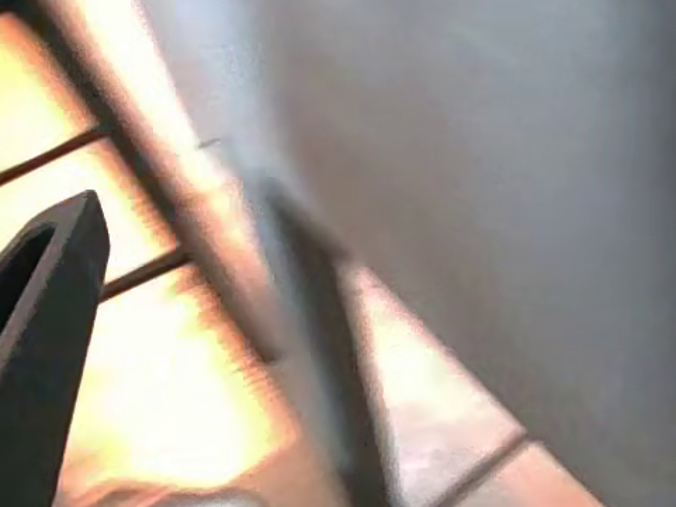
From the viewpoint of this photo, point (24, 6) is 825 mm away.
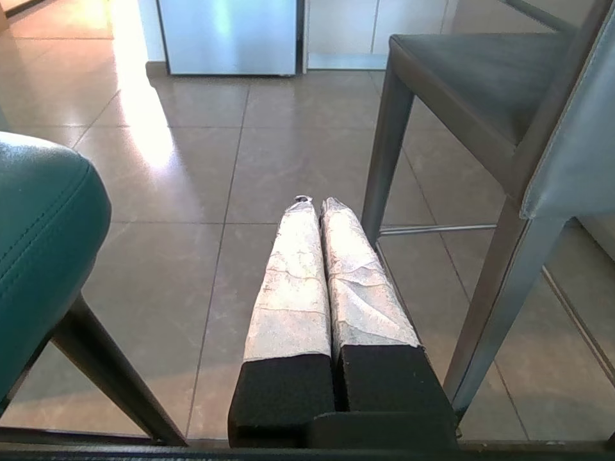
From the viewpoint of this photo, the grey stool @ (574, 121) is 314 mm away.
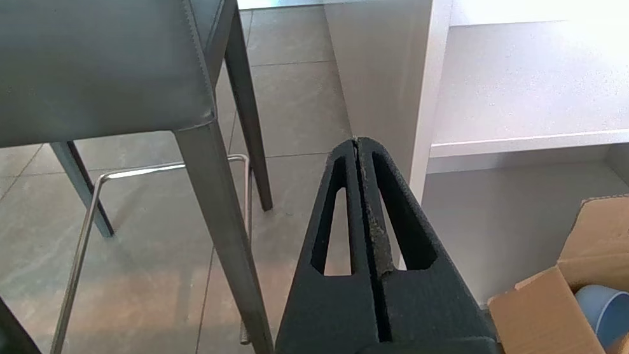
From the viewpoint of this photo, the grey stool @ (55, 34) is 308 mm away.
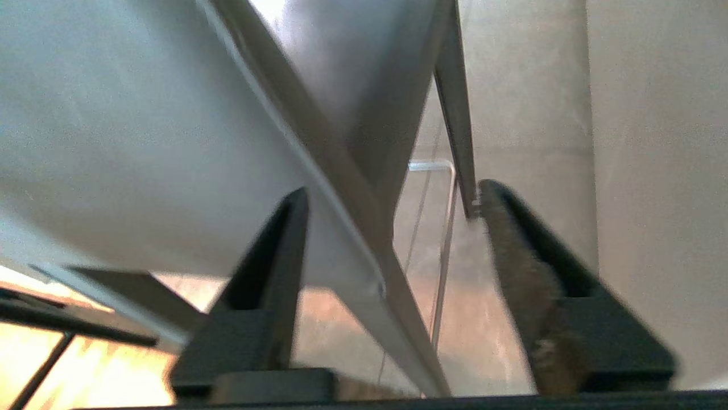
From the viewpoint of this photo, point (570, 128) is 882 mm away.
